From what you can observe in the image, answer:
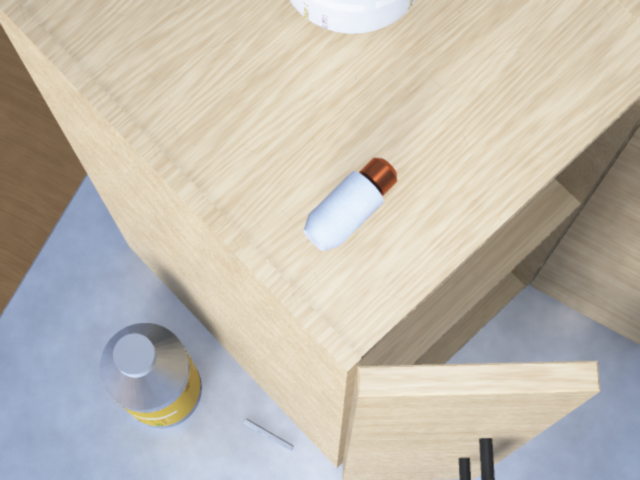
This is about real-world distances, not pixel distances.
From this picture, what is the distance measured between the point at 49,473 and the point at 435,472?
1.064 feet

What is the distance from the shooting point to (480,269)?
833 millimetres

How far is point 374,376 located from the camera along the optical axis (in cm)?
57.1

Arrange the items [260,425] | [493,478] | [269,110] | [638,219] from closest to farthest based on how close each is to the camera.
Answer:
[269,110]
[493,478]
[638,219]
[260,425]

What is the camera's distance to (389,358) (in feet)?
2.683

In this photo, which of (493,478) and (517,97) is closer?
(517,97)

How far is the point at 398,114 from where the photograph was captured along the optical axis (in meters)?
0.604

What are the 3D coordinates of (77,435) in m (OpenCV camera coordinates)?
(-0.204, 0.165, 1.055)

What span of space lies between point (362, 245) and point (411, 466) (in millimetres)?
373

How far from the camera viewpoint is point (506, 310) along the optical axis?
1.083 meters

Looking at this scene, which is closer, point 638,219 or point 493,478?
point 493,478

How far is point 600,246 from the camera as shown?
910mm

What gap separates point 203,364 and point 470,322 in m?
0.231

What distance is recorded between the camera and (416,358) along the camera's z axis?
818 mm

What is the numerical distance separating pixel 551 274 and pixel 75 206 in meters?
0.418

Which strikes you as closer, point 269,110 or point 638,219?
point 269,110

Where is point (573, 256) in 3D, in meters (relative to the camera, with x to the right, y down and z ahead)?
(0.194, 0.013, 0.960)

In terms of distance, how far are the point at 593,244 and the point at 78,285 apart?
0.447 meters

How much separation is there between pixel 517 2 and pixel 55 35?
0.228 m

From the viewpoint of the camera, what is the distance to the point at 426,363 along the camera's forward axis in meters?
1.062

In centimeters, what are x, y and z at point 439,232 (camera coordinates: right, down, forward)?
(5.6, -0.4, 58.9)

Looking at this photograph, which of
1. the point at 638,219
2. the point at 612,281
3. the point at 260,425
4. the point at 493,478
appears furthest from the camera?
the point at 260,425

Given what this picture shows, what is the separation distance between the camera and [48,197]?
1836 mm
